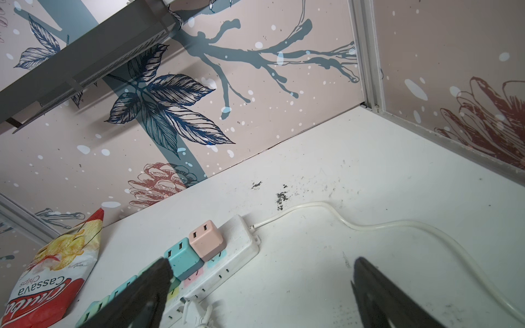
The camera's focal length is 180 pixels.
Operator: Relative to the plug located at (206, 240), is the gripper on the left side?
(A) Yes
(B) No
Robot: B
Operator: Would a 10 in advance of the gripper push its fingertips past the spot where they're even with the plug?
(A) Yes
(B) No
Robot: A
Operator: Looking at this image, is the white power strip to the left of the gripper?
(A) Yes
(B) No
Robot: A
